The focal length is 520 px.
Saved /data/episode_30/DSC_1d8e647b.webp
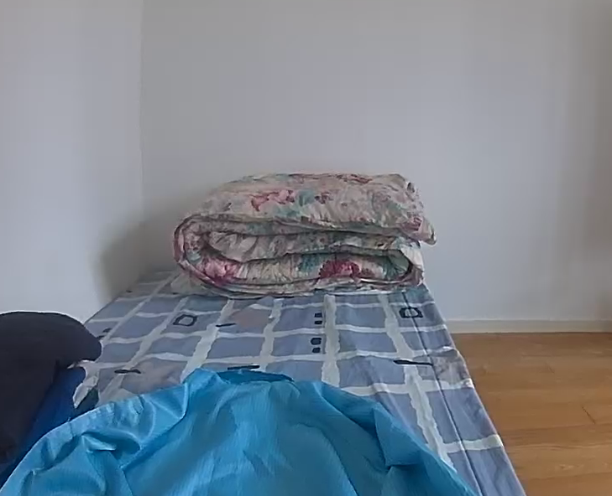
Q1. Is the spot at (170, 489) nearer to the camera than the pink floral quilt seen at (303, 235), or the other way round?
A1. spot at (170, 489)

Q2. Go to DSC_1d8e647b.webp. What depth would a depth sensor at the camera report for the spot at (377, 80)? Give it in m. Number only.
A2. 1.77

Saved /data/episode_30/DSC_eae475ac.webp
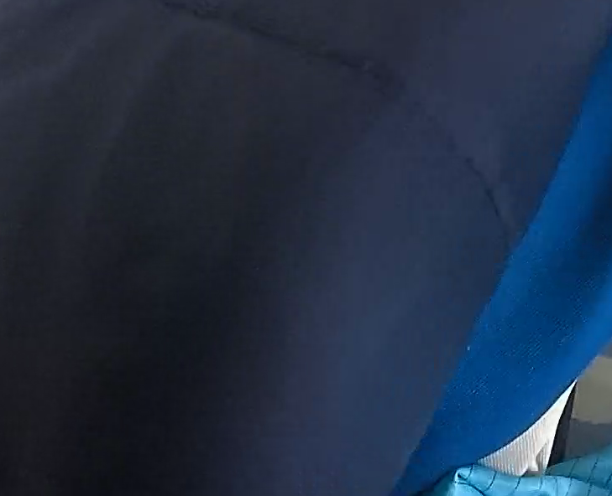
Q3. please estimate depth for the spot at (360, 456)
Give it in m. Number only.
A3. 0.06

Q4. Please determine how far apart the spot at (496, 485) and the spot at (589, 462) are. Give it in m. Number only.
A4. 0.05

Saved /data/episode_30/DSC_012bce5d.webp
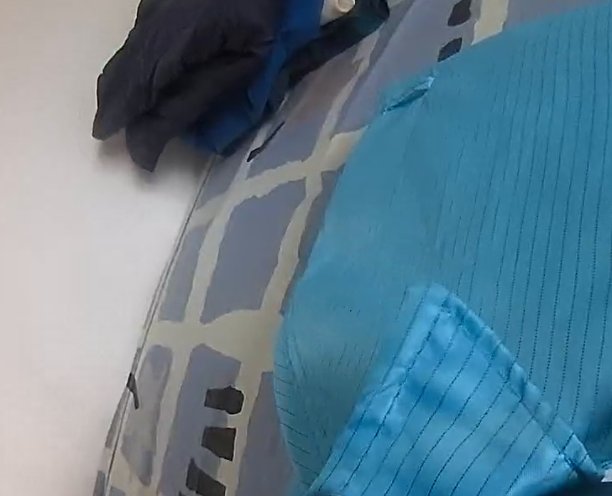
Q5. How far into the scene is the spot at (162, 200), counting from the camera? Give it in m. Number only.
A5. 0.67

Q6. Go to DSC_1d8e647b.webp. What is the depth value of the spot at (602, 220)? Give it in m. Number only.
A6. 1.77

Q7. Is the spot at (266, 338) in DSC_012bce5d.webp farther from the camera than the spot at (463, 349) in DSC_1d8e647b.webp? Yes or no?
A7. No.

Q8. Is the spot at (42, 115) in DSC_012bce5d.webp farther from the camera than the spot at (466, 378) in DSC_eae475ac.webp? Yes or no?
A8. Yes.

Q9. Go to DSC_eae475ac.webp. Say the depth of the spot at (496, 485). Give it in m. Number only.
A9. 0.09

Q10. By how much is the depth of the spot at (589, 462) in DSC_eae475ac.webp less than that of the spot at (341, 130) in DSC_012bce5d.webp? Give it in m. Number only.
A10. 0.27

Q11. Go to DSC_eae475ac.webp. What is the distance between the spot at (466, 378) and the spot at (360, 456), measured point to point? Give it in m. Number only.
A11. 0.03

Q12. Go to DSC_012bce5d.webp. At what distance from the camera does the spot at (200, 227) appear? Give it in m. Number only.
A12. 0.56

